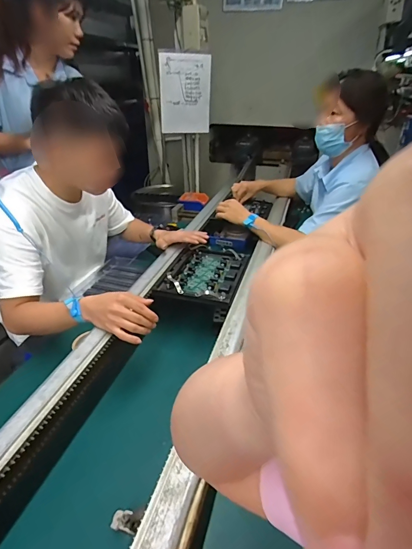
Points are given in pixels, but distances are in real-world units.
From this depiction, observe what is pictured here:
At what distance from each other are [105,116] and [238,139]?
1.23 m

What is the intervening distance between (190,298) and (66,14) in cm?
91.0

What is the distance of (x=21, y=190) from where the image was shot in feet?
2.56

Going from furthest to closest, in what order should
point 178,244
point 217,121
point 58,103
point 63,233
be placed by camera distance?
point 217,121
point 178,244
point 63,233
point 58,103

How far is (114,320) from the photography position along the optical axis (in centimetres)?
66.2

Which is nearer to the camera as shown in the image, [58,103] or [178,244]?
[58,103]

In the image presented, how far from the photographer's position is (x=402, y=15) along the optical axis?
1097 mm

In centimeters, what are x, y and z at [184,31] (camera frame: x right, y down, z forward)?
(-7.9, -88.1, 121.1)

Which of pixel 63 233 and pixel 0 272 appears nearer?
pixel 0 272

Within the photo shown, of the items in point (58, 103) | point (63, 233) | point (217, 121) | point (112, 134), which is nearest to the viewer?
point (58, 103)

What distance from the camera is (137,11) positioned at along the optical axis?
61.25 inches

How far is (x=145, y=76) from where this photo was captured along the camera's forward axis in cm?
169.8

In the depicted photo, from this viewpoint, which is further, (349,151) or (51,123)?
(349,151)

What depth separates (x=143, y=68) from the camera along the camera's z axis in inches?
66.36

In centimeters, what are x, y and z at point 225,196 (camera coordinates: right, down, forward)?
(7.5, -29.8, 127.1)

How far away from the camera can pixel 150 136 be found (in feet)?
6.10

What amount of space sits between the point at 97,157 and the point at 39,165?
5.90 inches

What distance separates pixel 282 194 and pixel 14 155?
940 mm

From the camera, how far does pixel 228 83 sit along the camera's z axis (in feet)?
5.46

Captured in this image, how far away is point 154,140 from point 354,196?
4.162 ft

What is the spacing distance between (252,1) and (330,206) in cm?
116.1

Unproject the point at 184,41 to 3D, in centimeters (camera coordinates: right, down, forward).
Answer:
(-8.1, -85.7, 123.2)

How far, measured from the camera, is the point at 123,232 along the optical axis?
44.37 inches
